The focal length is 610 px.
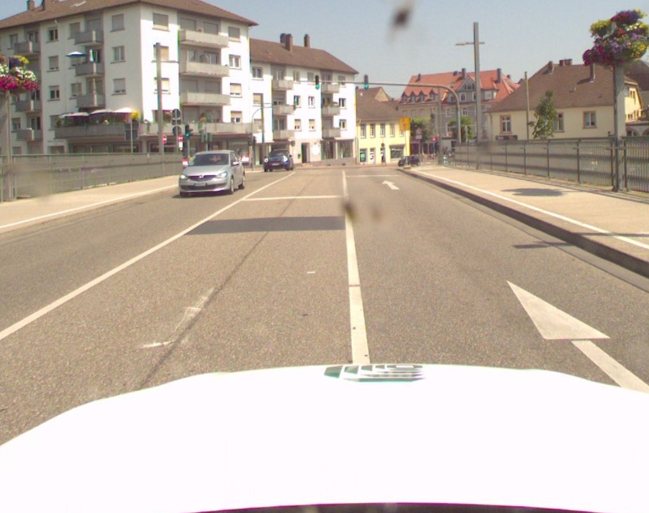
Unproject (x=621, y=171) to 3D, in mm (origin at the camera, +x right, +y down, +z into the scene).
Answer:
(7073, -1970, 13859)

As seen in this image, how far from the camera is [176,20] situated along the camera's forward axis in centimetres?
5381

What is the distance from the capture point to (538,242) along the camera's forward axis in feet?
29.3

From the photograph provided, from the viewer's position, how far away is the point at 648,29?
1248cm

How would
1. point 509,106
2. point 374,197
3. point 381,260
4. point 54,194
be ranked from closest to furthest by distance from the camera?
point 381,260, point 374,197, point 54,194, point 509,106

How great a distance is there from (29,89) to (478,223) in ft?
44.8

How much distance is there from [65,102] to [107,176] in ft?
126

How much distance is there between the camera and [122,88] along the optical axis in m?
53.6

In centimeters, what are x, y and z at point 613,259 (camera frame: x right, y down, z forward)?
(360, 4, 745)

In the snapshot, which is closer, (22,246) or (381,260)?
(381,260)

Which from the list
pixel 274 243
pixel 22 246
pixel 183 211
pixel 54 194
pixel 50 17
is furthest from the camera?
pixel 50 17

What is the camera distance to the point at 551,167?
733 inches

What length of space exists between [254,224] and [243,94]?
53.1 meters

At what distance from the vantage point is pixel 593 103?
6205 cm

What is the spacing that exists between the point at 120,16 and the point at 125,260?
50.8m

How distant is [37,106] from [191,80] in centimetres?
1586

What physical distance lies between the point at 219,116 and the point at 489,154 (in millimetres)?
38791

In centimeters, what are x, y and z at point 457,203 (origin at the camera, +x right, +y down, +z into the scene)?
(328, -130, 1462)

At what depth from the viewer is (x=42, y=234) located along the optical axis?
12.2 m

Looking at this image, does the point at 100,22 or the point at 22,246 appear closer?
the point at 22,246

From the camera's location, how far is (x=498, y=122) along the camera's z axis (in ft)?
231

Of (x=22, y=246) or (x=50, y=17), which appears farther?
(x=50, y=17)

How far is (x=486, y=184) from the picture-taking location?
58.7 ft
